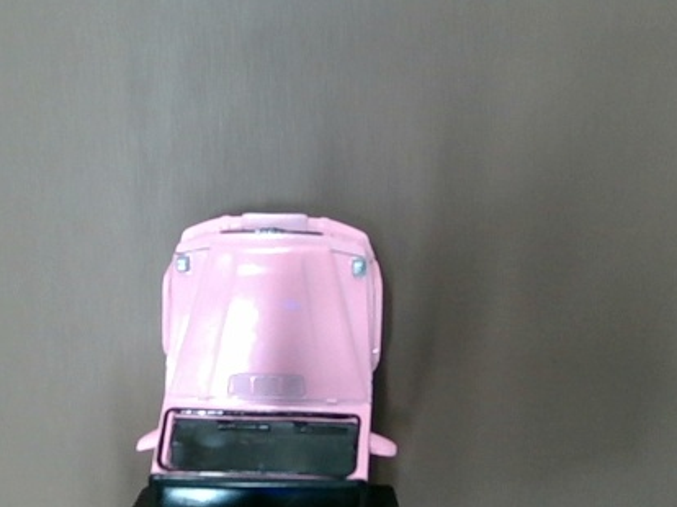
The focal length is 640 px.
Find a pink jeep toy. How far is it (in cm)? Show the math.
Pixel: (270, 295)
Endpoints: (265, 476), (272, 214)
Apparent size = √((272 − 265)² + (476 − 214)²) = 262 px
Actual size ≈ 5.7 cm
Depth = focal length × actual size ÷ apparent size = 640 × 5.7 ÷ 262 = 13.9 cm
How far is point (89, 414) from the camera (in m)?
0.167
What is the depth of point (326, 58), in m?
0.155
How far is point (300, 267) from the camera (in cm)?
13.6
